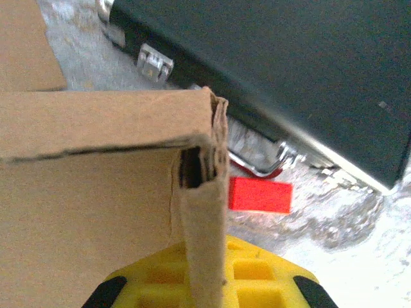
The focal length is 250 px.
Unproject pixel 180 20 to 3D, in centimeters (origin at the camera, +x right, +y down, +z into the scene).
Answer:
(-1.8, -9.1, 17.0)

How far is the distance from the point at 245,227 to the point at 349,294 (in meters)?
0.16

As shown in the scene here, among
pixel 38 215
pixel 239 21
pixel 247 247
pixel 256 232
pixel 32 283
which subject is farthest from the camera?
pixel 256 232

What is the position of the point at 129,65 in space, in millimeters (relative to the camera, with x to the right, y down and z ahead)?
(-69, -80, 223)

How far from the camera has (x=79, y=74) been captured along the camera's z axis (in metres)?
0.21

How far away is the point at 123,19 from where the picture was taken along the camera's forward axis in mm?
164

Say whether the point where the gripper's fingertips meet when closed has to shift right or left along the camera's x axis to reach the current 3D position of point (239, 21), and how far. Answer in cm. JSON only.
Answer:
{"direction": "right", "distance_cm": 2.3}

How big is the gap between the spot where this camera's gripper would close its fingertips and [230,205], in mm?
131

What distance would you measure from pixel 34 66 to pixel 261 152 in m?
0.21

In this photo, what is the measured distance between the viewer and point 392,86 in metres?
0.23

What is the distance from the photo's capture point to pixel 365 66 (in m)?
0.22

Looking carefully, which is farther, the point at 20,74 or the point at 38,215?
the point at 20,74

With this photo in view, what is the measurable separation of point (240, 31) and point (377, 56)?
0.452ft

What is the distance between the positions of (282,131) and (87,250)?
0.540ft

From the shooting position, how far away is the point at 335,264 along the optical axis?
0.28 m

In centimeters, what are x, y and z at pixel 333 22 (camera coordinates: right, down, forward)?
(10.8, -11.2, 21.0)

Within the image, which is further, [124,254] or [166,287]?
[124,254]

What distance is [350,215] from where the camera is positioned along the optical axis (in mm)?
294

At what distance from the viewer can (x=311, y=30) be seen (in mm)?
203

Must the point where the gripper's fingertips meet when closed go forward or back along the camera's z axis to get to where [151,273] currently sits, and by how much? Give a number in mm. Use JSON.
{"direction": "back", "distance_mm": 25}

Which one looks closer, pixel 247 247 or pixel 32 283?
pixel 247 247

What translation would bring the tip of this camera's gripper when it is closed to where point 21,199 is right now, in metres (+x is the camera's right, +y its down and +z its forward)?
(-0.091, -0.013, 0.028)

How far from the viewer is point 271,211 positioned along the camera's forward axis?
22.8 centimetres

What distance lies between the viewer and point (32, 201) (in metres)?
0.12

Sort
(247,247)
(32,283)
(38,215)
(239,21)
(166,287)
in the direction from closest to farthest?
(166,287) → (247,247) → (38,215) → (32,283) → (239,21)

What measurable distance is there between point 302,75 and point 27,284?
23.8 centimetres

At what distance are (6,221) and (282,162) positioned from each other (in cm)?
20.6
